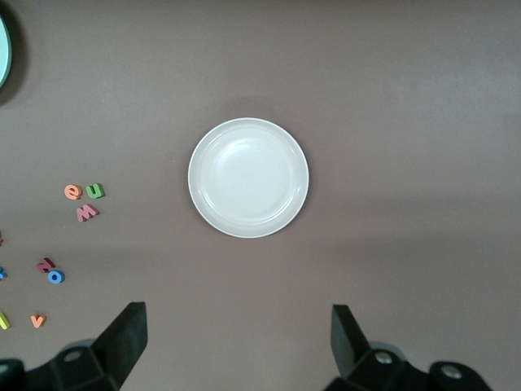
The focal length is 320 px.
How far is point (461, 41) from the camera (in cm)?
49.4
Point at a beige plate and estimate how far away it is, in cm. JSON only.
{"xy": [248, 177], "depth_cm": 53.8}
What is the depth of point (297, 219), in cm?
55.3
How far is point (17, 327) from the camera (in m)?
0.609
